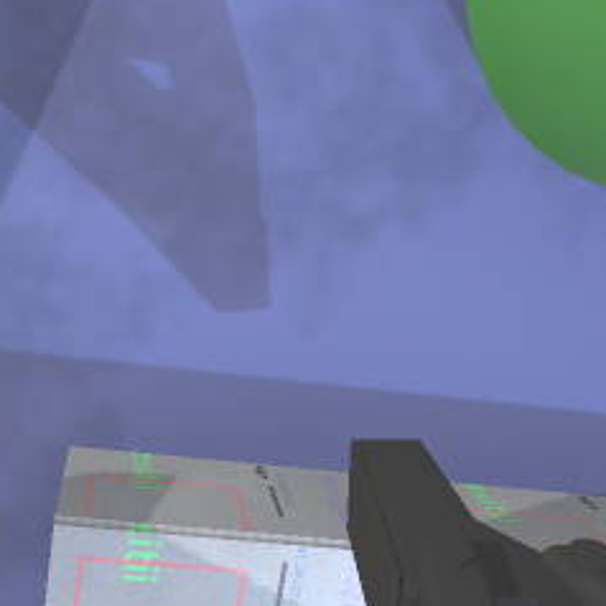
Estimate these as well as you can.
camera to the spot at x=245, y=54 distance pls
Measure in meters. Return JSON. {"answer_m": 0.133}
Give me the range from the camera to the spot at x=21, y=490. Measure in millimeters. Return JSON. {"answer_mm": 144}
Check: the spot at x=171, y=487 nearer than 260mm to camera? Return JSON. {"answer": true}
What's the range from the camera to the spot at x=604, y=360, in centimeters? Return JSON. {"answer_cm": 16.2}
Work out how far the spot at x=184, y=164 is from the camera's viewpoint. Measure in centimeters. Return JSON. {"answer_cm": 13.6}
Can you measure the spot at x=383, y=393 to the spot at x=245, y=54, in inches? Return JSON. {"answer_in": 2.7}
